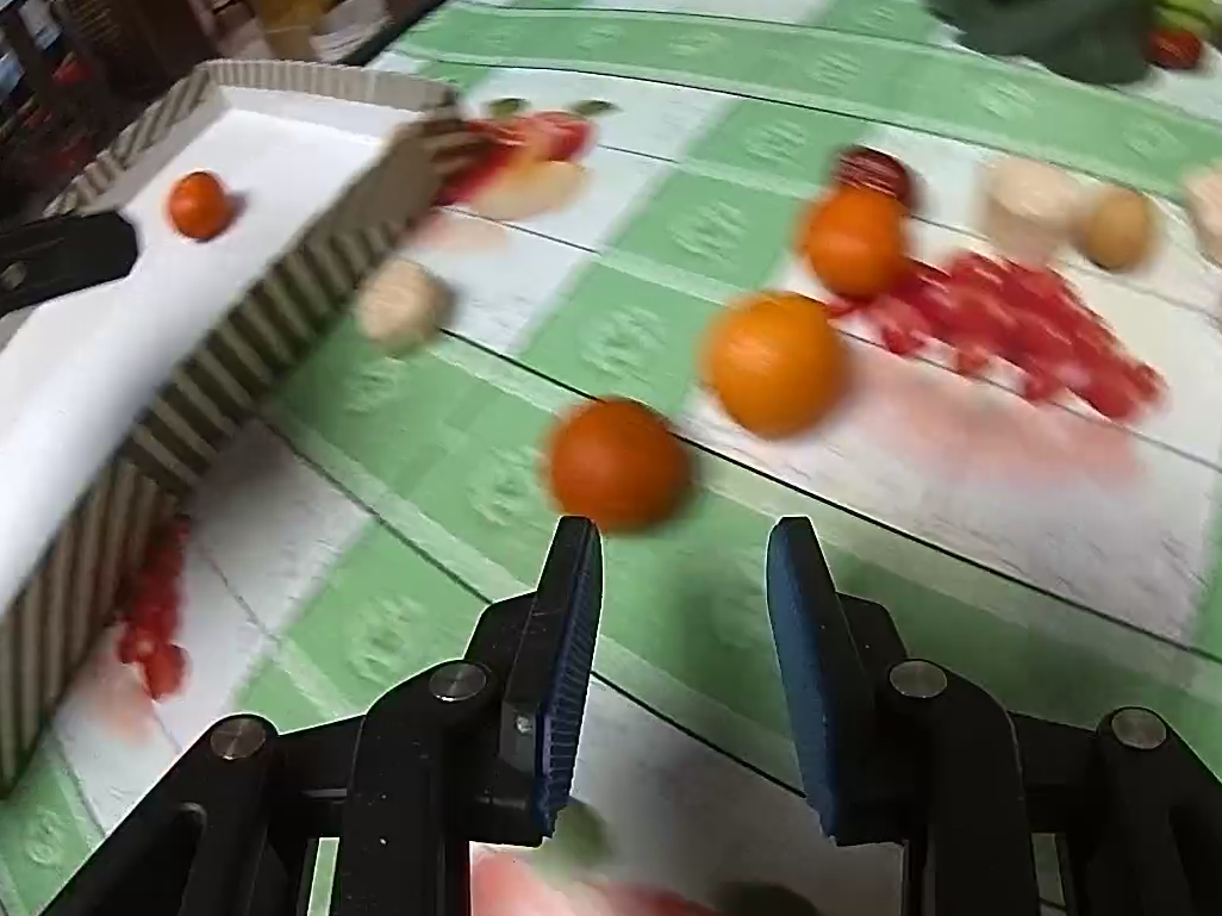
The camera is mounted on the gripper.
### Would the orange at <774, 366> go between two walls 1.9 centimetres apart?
no

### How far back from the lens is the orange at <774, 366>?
Roughly 160 millimetres.

